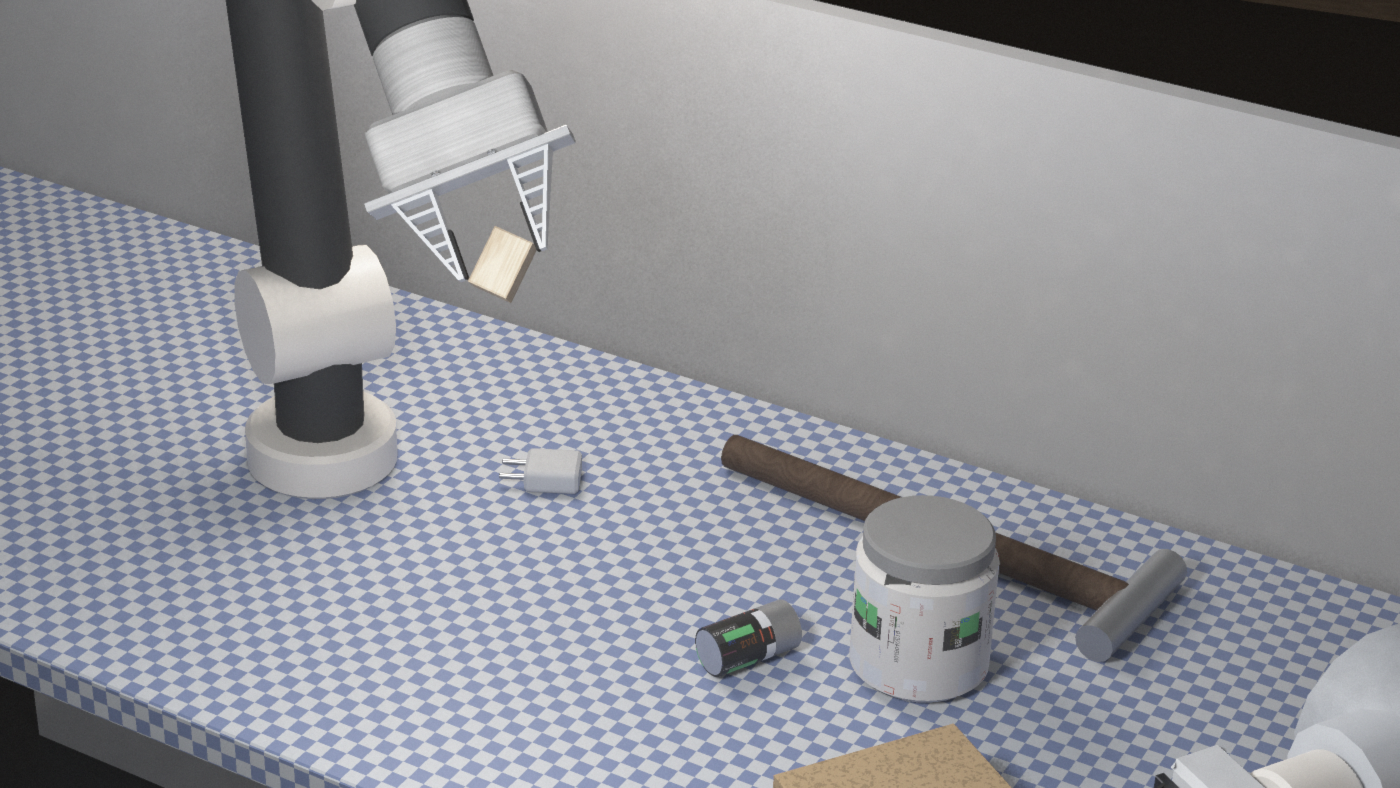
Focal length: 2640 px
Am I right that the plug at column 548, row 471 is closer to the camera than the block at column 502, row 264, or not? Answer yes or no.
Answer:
no
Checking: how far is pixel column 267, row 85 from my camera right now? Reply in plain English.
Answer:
Around 5.7 ft.
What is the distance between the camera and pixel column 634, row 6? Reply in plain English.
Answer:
It's about 7.1 ft away.
